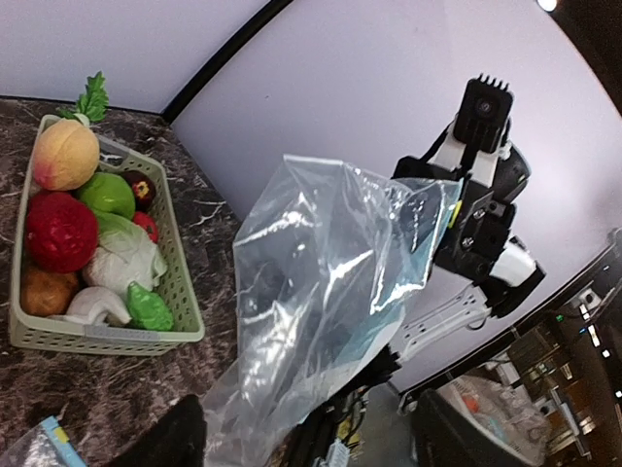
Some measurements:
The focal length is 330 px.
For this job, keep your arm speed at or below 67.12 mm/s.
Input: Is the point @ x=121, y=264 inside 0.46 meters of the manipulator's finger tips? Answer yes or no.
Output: Yes.
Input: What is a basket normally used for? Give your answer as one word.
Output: Storage
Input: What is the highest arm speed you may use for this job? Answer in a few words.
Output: 67.12 mm/s
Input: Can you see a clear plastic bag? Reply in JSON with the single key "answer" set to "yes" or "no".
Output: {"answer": "yes"}
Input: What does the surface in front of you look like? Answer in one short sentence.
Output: It is a dark brown, marble-patterned surface with lighter veins.
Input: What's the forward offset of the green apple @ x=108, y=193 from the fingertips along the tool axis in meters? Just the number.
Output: 0.259
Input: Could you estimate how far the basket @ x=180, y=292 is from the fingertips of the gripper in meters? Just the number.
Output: 0.328
